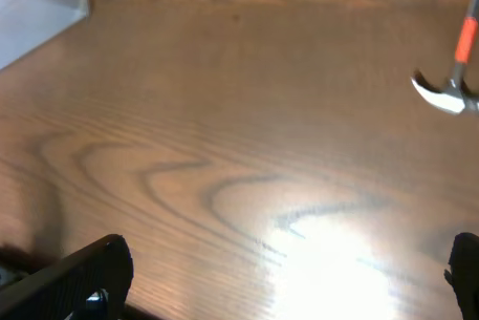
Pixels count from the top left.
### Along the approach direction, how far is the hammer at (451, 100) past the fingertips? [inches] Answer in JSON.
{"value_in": 8.1}

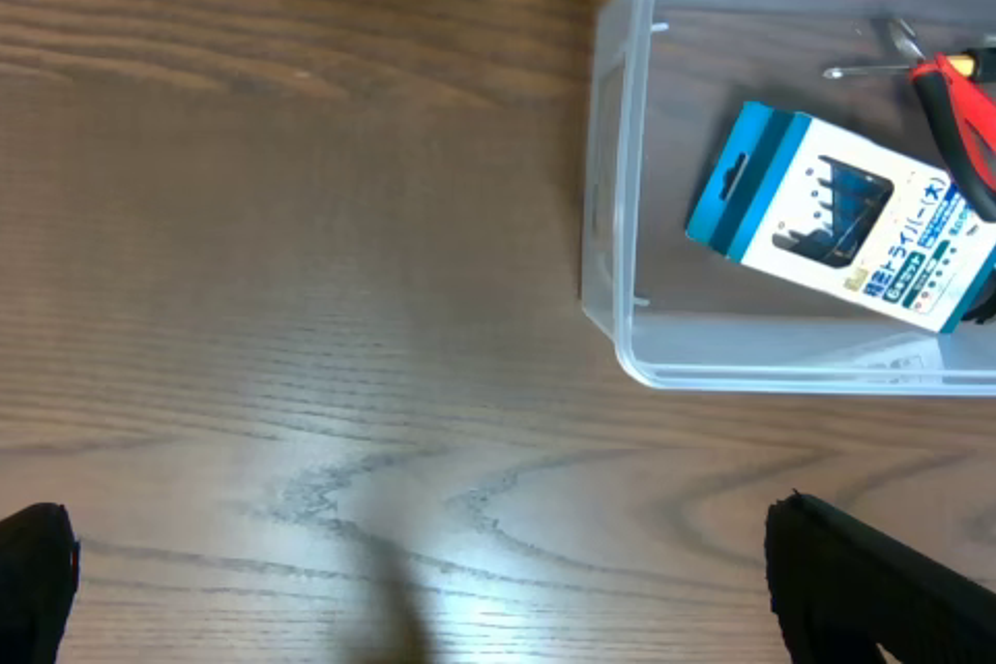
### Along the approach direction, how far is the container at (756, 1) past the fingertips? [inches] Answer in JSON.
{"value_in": 12.1}

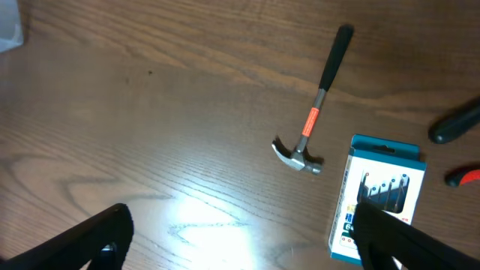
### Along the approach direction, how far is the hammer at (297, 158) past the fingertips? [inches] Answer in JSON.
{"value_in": 7.4}

